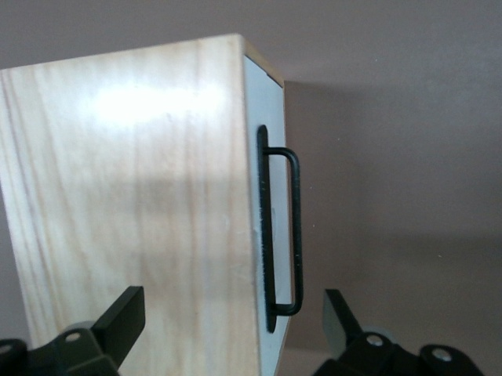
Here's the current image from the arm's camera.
Operator: Lateral offset, tool tip to the handle at pixel (276, 309)? Answer in a sentence.
Robot: The lateral offset of the handle at pixel (276, 309) from the gripper fingertips is 3.2 cm to the right.
Operator: How much more must the gripper move forward for its fingers to be level with the handle at pixel (276, 309)? Answer in a sentence.
Robot: The forward distance from the fingertips along the approach axis to the handle at pixel (276, 309) is 12.1 cm.
Operator: vertical offset of the handle at pixel (276, 309) from the tool axis in the tool frame? Answer in a sentence.
Robot: Looking through the wrist camera, the vertical separation between the gripper's forward line and the handle at pixel (276, 309) is 6.2 cm down.
